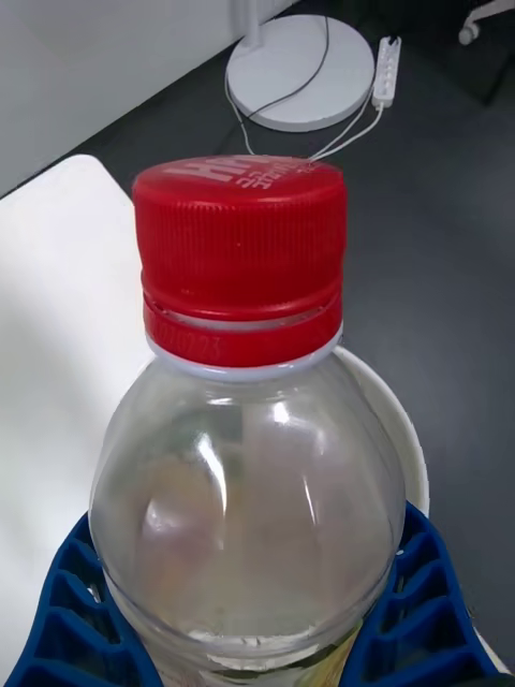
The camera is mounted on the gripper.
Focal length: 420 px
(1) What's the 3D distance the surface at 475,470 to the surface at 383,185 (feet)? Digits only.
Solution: 3.2
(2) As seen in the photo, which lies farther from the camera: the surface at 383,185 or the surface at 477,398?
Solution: surface at 383,185
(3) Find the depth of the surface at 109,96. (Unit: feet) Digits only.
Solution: 5.2
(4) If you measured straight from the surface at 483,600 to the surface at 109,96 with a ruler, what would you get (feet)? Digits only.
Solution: 6.5
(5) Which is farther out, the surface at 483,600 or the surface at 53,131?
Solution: surface at 53,131
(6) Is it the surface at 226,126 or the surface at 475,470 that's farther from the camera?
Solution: surface at 226,126
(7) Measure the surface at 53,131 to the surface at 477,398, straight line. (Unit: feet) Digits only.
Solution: 5.6
